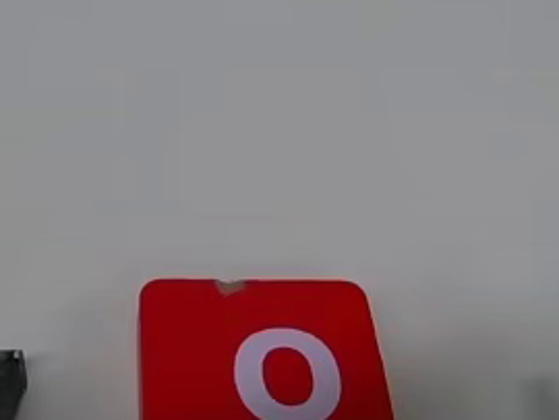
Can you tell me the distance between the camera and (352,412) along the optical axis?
4.07 inches

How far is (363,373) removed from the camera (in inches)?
4.23

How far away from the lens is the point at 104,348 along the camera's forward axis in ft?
0.378

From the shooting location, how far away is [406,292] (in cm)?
13.1

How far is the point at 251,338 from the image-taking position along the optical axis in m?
0.107

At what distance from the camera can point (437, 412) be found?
118mm

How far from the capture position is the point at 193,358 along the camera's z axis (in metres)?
0.103

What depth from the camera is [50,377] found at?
11.0cm

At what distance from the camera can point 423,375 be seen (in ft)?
0.400
